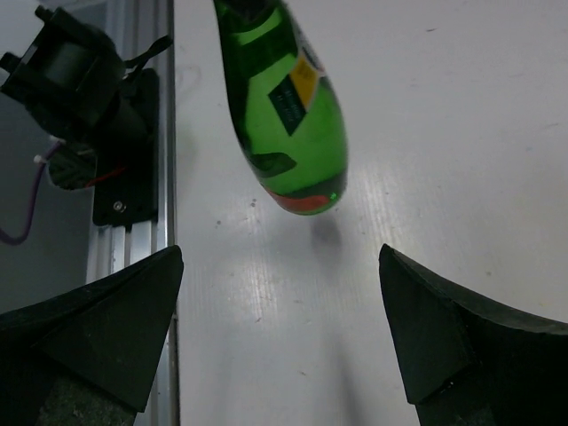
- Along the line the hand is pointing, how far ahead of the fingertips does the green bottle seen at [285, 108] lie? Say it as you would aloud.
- seven centimetres
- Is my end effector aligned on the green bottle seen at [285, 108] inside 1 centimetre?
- nope
